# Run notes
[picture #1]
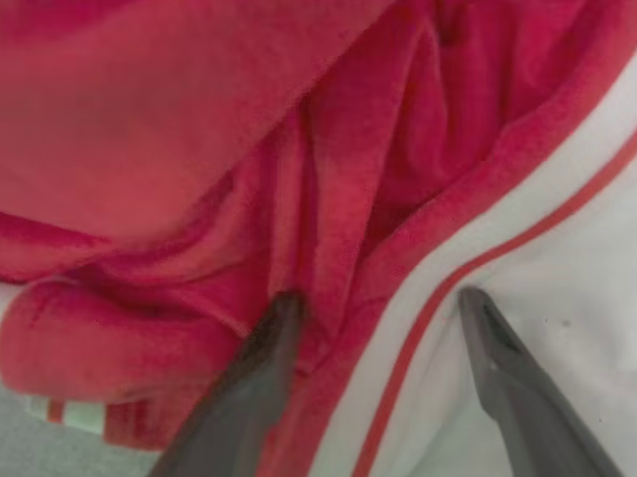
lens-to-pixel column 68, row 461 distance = 13.6 centimetres
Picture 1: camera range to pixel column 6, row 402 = 14.7 centimetres
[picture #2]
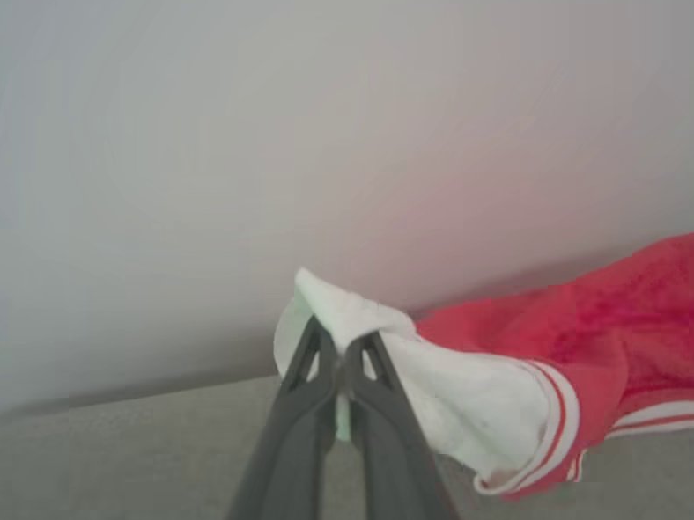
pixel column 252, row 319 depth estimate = 32.1 centimetres
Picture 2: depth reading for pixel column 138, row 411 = 27.1 centimetres
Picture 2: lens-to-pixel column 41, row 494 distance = 22.0 centimetres
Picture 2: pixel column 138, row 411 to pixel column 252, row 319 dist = 9.3 centimetres
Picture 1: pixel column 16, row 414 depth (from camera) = 14.5 centimetres
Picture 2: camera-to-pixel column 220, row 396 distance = 28.5 centimetres
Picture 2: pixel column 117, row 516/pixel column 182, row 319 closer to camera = pixel column 117, row 516
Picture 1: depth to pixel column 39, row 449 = 14.0 centimetres
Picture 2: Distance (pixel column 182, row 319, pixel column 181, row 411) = 6.7 centimetres
